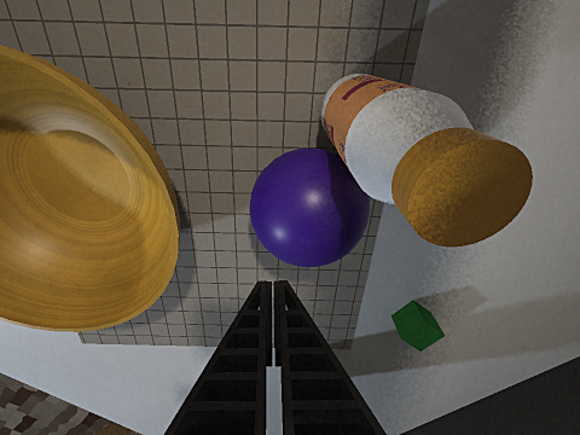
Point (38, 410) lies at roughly 142 centimetres from the camera.
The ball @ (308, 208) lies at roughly 15 centimetres from the camera.
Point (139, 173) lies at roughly 19 centimetres from the camera.
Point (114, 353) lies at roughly 29 centimetres from the camera.
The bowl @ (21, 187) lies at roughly 19 centimetres from the camera.
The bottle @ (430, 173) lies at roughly 8 centimetres from the camera.
